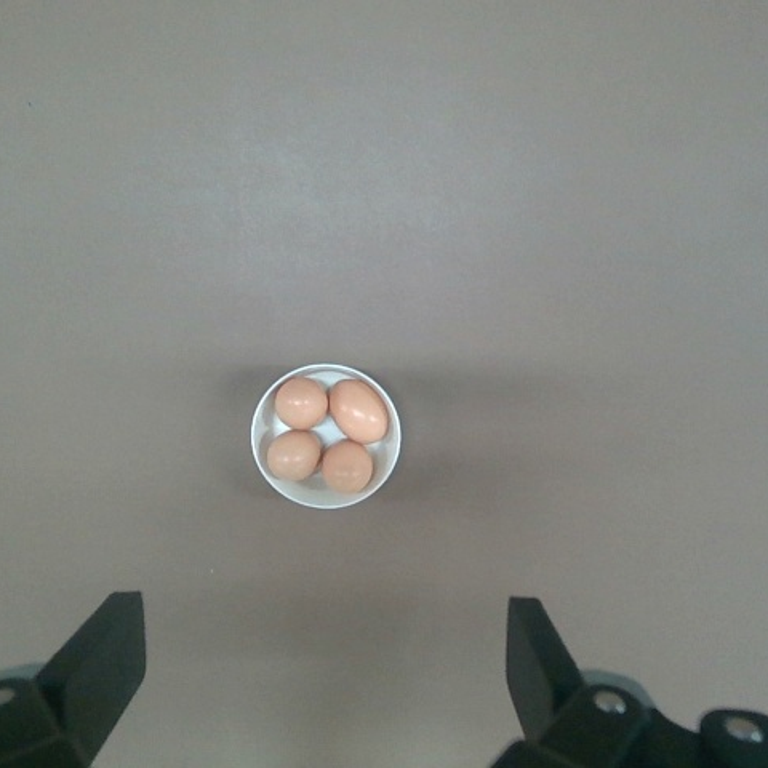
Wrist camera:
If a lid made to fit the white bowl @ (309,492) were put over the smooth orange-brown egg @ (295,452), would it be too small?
no
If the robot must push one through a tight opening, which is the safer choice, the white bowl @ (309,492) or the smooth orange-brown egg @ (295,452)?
the smooth orange-brown egg
